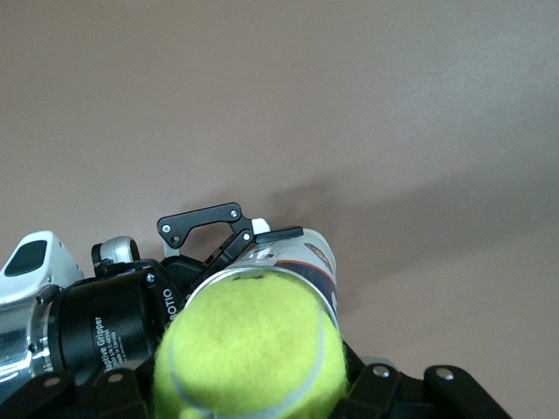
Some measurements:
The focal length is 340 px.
Q: Report the depth value at the spot at (252, 105). Use inches. Round it. Just the number.
A: 14
Q: Report the depth value at the ball seen at (245, 354). Use inches. Round it. Just the number.
A: 4
Q: Report the depth value at the spot at (244, 65). Use inches. Round it. Just the number.
A: 14
